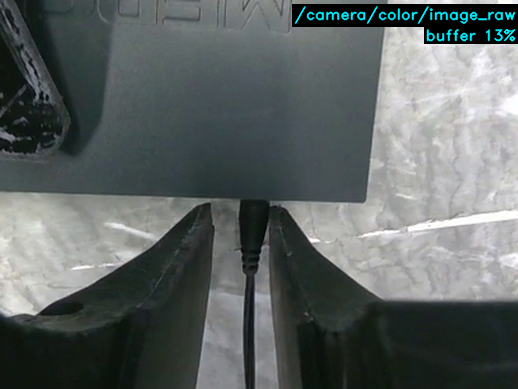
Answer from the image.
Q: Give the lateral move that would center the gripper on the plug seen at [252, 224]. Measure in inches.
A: 0.2 to the right
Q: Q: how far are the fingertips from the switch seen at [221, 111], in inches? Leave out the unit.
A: 1.5
